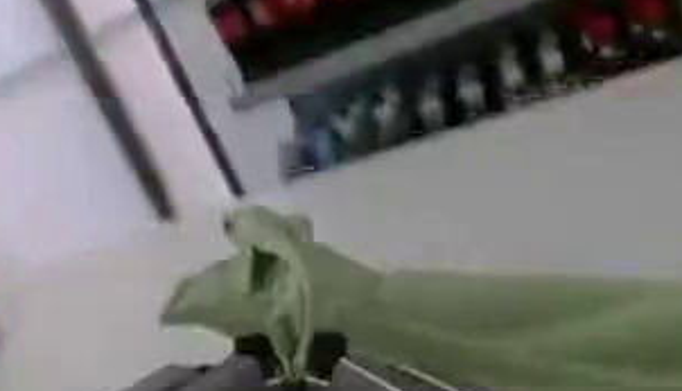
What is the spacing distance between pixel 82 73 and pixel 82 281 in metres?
1.580

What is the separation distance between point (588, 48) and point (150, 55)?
125.0 cm

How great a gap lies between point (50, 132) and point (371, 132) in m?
1.290

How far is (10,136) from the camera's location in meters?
2.256

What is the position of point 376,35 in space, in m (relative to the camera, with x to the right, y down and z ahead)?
(0.056, -0.272, 1.270)

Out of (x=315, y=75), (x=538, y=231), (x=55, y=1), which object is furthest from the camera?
(x=55, y=1)

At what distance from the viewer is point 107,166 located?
224.5 centimetres

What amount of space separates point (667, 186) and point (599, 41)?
0.893 m

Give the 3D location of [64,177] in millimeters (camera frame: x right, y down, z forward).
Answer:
(-885, -57, 2293)

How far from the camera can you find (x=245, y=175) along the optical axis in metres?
2.026

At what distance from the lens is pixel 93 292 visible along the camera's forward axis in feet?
2.034

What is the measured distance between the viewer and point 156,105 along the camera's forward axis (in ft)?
6.996

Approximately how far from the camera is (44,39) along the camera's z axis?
6.837ft

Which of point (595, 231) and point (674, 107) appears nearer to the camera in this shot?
point (595, 231)

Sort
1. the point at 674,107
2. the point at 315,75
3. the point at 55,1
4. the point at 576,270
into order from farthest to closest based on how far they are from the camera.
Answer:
the point at 55,1 → the point at 315,75 → the point at 674,107 → the point at 576,270

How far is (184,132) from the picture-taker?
84.69 inches

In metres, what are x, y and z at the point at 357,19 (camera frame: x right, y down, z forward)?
(0.026, -0.307, 1.299)

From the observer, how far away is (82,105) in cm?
216.5

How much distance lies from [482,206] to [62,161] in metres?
2.036

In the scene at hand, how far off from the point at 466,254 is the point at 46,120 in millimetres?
2040

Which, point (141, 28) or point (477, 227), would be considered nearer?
point (477, 227)

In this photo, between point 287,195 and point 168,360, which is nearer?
point 168,360

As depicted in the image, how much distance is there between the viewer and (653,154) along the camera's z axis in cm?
45.2
